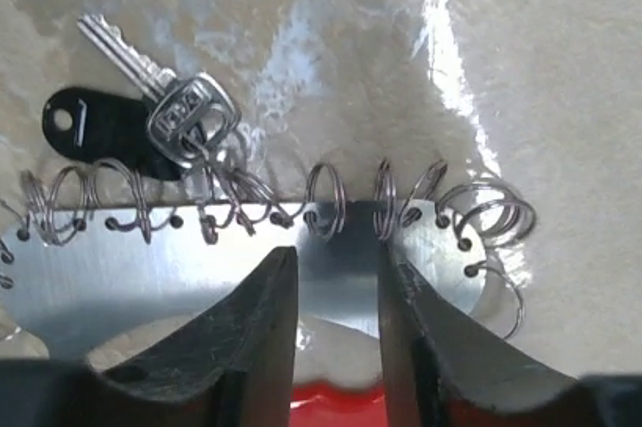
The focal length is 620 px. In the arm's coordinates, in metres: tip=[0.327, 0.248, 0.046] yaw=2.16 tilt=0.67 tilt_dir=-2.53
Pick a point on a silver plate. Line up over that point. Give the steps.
Silver plate: pixel (82, 292)
Spot straight below the gripper: (338, 219)
Gap right in the picture ≈ -0.081 m
Gap up in the picture ≈ -0.025 m
Picture right, in the arm's axes = (cos(yaw), sin(yaw)) = (cos(2.16), sin(2.16)) = (-0.556, 0.831)
Picture up, in the arm's axes = (-sin(yaw), cos(yaw)) = (-0.831, -0.556)
Move = gap right × picture right + gap up × picture up = -0.081 × (-0.556, 0.831) + (-0.025) × (-0.831, -0.556) = (0.066, -0.053) m
Goal = tip + move = (0.327, 0.248) + (0.066, -0.053) = (0.393, 0.195) m
Length of the move = √(0.066² + (-0.053)²) = 0.085 m
Lined up to begin with (within 0.02 m)? 0.085 ≥ 0.02, so no
